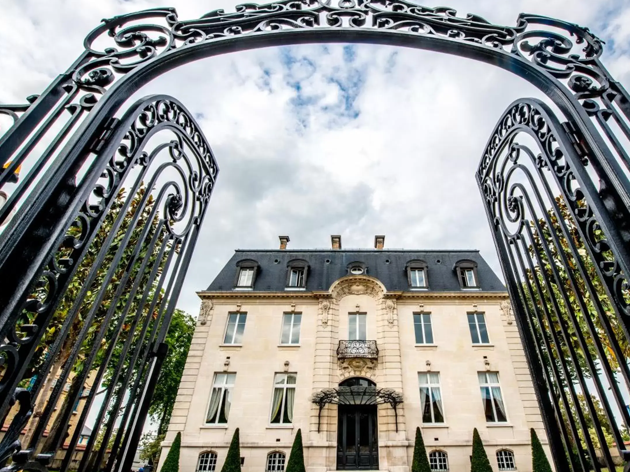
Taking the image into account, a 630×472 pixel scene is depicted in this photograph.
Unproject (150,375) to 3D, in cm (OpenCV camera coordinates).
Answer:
(-91, 78, 232)

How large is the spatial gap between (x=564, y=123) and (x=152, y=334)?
2.61 metres

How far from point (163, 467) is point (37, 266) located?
14.3 m

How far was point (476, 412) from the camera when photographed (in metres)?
13.4

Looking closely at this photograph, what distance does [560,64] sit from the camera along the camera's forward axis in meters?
2.14

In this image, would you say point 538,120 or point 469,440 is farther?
point 469,440

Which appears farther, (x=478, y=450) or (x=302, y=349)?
(x=302, y=349)

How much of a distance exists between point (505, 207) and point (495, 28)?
1236 mm

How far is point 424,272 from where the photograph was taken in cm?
1706

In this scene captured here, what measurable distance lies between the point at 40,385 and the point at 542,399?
2374 mm

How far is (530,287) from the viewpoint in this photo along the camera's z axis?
220 centimetres

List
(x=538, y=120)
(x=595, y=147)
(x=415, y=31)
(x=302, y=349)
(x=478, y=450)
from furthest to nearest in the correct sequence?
(x=302, y=349)
(x=478, y=450)
(x=415, y=31)
(x=538, y=120)
(x=595, y=147)

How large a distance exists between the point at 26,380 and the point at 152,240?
34.0ft

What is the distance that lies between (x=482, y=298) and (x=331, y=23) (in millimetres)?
15288

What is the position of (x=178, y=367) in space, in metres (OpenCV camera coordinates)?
(-7.21, 7.09, 22.00)

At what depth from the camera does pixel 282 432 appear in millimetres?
13844

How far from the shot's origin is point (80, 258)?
1700 mm

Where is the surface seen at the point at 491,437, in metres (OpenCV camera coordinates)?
(6.14, 6.94, 12.82)

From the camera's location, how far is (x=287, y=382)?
584 inches

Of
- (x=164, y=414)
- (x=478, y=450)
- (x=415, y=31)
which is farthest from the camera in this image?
(x=164, y=414)

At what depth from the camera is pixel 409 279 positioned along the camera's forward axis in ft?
56.1

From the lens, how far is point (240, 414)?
14343 mm
